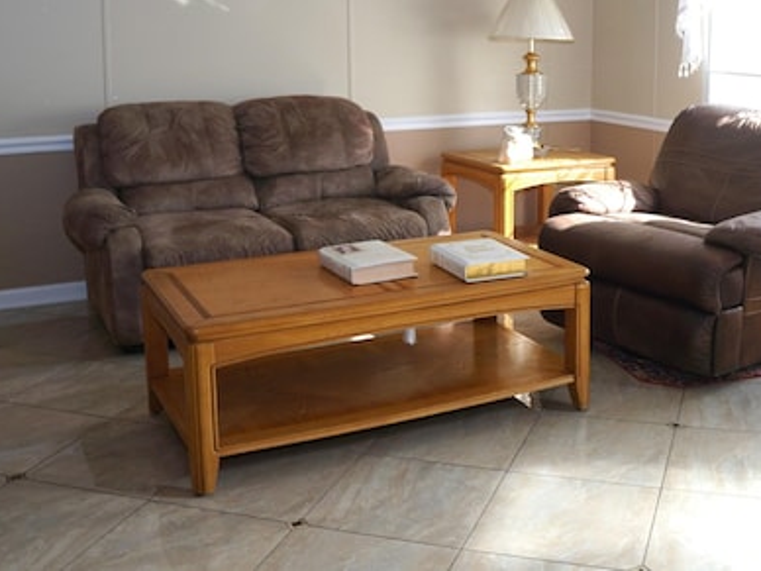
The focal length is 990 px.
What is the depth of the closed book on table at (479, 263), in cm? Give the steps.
Edge pixels: (436, 266), (526, 255)
True size: about 28.3 cm
Size in the image = sqrt((526 - 436)^2 + (266 - 255)^2) = 91 px
Depth = focal length * true size / size in the image = 990 * 28.3 / 91 = 307.9 cm
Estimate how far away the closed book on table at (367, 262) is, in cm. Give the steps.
Edge pixels: (323, 268), (415, 257)
True size: about 28.5 cm
Size in the image = sqrt((415 - 323)^2 + (268 - 257)^2) = 93 px
Depth = focal length * true size / size in the image = 990 * 28.5 / 93 = 303.4 cm
